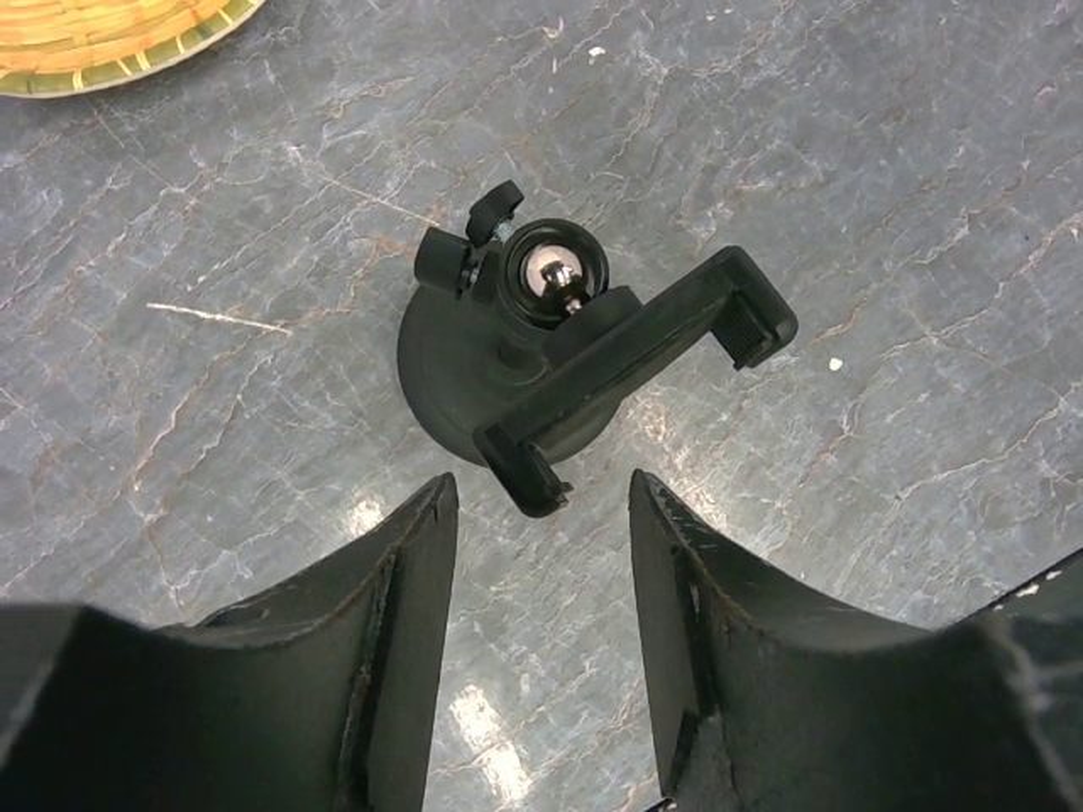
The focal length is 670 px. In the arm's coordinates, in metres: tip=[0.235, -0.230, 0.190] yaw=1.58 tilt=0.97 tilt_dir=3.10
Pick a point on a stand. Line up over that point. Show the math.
Stand: at (557, 364)
Where the gripper would land: (543, 491)
Offset right in the image ≈ 0.003 m
Offset up in the image ≈ 0.029 m
Image right, in the arm's axes = (cos(yaw), sin(yaw)) = (cos(1.58), sin(1.58)) = (-0.009, 1.000)
Image up, in the arm's axes = (-sin(yaw), cos(yaw)) = (-1.000, -0.009)
Move = offset right × image right + offset up × image up = 0.003 × (-0.009, 1.000) + 0.029 × (-1.000, -0.009) = (-0.029, 0.003) m
Goal = tip + move = (0.235, -0.230) + (-0.029, 0.003) = (0.206, -0.227) m
Distance to move = √((-0.029)² + 0.003²) = 0.029 m
Already lined up (within 0.02 m)? 0.029 ≥ 0.02, so no
